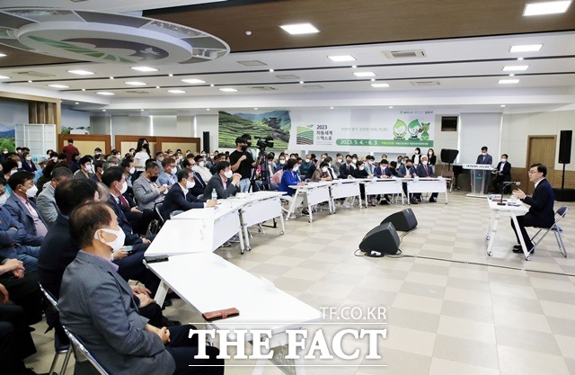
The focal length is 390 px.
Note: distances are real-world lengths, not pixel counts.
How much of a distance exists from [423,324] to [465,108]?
41.9ft

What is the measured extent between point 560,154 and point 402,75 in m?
6.13

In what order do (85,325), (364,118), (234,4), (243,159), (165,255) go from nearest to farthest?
(85,325) → (165,255) → (234,4) → (243,159) → (364,118)

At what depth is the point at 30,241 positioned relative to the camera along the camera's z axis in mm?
3715

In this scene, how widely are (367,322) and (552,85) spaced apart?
38.8ft

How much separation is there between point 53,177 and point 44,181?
50.8 inches

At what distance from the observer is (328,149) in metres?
15.8

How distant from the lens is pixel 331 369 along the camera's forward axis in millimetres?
2912

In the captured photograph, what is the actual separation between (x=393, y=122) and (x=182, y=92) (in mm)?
8333

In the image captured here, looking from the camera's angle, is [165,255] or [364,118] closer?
[165,255]

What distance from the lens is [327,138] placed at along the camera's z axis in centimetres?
1582

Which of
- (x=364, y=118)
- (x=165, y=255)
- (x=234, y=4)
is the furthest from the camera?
(x=364, y=118)

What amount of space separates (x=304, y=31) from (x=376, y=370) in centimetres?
553

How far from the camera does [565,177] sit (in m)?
13.1

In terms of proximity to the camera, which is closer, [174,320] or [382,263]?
[174,320]

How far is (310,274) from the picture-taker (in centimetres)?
501

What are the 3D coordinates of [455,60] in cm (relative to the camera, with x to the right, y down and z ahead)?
(374, -281, 855)

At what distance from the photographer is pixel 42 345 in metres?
3.19

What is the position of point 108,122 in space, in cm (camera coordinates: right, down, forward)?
(-981, -354, 2111)

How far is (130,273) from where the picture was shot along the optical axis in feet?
11.6

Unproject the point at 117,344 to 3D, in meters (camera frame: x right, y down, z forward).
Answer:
(-0.73, 0.68, 1.66)

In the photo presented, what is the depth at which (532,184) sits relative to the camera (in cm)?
1381

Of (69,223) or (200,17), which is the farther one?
(200,17)
